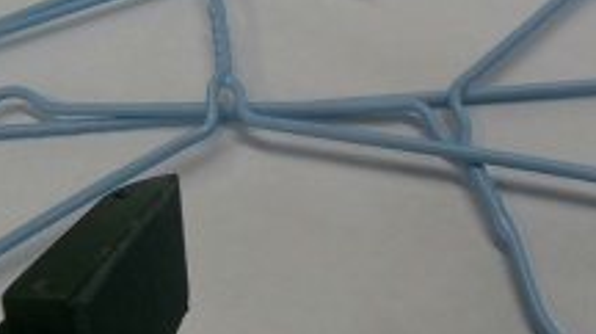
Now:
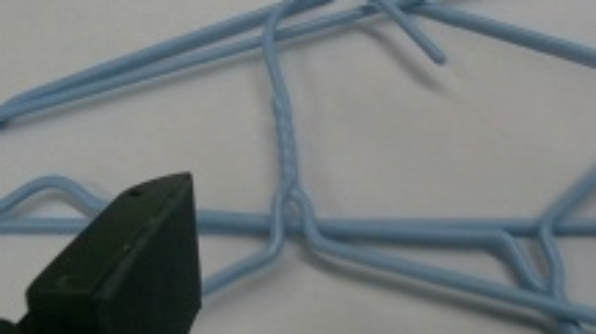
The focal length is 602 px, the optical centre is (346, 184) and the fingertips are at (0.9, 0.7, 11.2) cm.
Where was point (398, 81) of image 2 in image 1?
out of view
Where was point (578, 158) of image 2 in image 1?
[484, 40]
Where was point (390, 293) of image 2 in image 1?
[315, 157]
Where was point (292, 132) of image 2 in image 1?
[227, 34]
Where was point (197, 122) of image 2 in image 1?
[144, 37]
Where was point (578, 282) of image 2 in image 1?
[485, 138]
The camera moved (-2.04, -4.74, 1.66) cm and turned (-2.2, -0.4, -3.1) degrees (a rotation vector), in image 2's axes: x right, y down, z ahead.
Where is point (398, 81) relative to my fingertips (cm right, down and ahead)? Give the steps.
Same point in image 1: out of view, so can't triangulate
Depth ≈ 21.2 cm
Right of the camera = (x - centre x) * depth / focal length = (398 - 346) * 21.2 / 602 = 1.8 cm
Down from the camera = (y - centre y) * depth / focal length = (81 - 184) * 21.2 / 602 = -3.6 cm
Offset = (right, down, depth) - fingertips = (1.8, -3.6, 21.2) - (0.9, 0.7, 11.2) = (0.9, -4.3, 10.0) cm
Would the fingertips close on that exact spot? no
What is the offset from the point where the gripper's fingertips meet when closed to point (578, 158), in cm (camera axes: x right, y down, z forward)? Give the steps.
Same point in image 1: (484, 40)
Lens distortion: small
Corrected for the turn = (484, 40) rotated by (2.2, 0.4, 3.1) degrees = (498, 23)
Disparity in y = 23 - 158 = -135 px
Pixels from centre = 23 - 184 = -161 px
Depth = (focal length * move down - pixels from centre * move ahead) / disparity = (602 * (-4.74) - (-161) * 1.66) / (-135) = (-2853.48 - (-267.26)) / (-135) = -2586.22 / (-135) = 19.2 cm
Right of the camera = (x - centre x) * depth / focal length = (578 - 346) * 19.2 / 602 = 7.4 cm
Down from the camera = (y - centre y) * depth / focal length = (158 - 184) * 19.2 / 602 = -0.8 cm
Offset = (right, down, depth) - fingertips = (7.4, -0.8, 19.2) - (0.9, 0.7, 11.2) = (6.5, -1.5, 8.0) cm
Would the fingertips close on that exact spot? no
